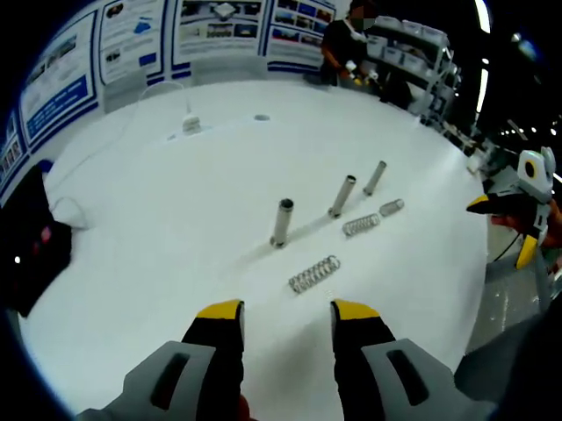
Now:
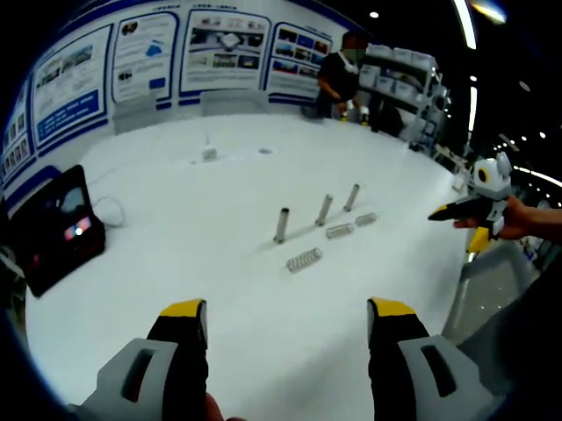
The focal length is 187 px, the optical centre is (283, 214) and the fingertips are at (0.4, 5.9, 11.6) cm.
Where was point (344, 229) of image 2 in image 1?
[367, 222]
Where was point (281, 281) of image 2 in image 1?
[284, 305]
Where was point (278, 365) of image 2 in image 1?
out of view
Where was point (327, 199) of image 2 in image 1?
[348, 181]
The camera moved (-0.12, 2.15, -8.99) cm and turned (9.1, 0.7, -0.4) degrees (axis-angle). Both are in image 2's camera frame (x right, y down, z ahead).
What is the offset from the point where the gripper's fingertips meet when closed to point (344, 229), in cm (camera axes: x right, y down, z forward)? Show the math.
In image 1: (367, 222)
Lens distortion: small
Without the rotation = (367, 222) rotated by (-9.1, -0.7, 0.4) degrees = (366, 253)
Shift in y = 253 − 229 = 24 px
Pixels from centre = 253 − 214 = 39 px
Depth = (focal length × move down − pixels from centre × move ahead) / shift = (187 × 2.15 − 39 × (-8.99)) / 24 = (402.05 − (-350.61)) / 24 = 752.66 / 24 = 31.4 cm
Right of the camera ≈ 10.6 cm
Down from the camera ≈ 2.5 cm
Offset = (right, down, depth) − fingertips = (10.6, 2.5, 31.4) − (0.4, 5.9, 11.6) = (10.2, -3.4, 19.8) cm
Would closing now pinch that exact spot? no
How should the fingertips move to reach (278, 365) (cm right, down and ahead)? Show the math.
In image 1: out of view, so can't triangulate
Estimated depth ≈ 14.1 cm
Right of the camera ≈ -0.5 cm
Down from the camera ≈ 15.0 cm
Offset = (right, down, depth) − fingertips = (-0.5, 15.0, 14.1) − (0.4, 5.9, 11.6) = (-0.9, 9.1, 2.5) cm
Would closing now pinch that exact spot? no
